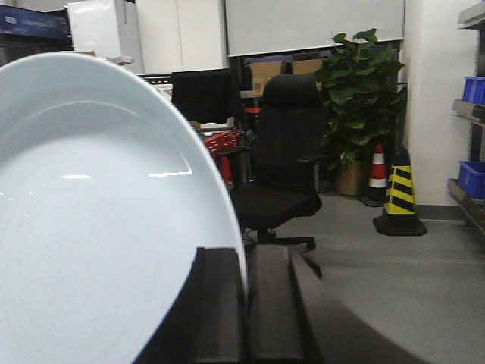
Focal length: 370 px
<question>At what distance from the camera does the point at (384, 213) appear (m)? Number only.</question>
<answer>2.730</answer>
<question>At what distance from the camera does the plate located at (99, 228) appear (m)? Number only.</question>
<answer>0.160</answer>
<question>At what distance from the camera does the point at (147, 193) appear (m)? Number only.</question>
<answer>0.158</answer>
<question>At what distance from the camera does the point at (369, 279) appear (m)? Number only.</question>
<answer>2.068</answer>
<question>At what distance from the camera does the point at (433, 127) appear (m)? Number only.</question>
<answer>2.732</answer>
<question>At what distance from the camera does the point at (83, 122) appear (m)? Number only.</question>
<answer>0.169</answer>
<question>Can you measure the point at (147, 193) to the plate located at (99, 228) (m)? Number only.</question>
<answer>0.025</answer>
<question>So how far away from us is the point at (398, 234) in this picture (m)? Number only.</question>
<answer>2.551</answer>
